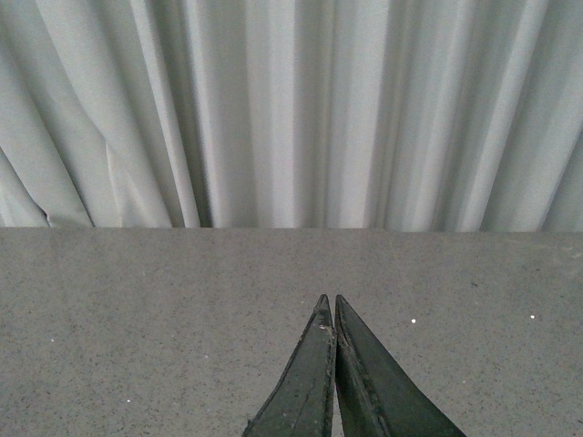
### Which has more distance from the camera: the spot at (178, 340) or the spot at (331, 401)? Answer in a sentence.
Comparing the spot at (178, 340) and the spot at (331, 401), the more distant object is the spot at (178, 340).

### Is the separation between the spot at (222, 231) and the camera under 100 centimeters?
yes

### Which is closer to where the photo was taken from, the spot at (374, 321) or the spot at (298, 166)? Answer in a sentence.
The nearer to the camera, of the spot at (374, 321) and the spot at (298, 166), is the spot at (374, 321).

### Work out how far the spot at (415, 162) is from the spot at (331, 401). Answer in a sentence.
The straight-line distance between the spot at (415, 162) and the spot at (331, 401) is 63.6 centimeters.

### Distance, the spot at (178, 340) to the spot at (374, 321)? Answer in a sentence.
The distance separating the spot at (178, 340) and the spot at (374, 321) is roughly 25.6 centimeters.

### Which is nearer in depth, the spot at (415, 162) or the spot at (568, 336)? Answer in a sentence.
Of the spot at (568, 336) and the spot at (415, 162), the one nearer the lens is the spot at (568, 336).

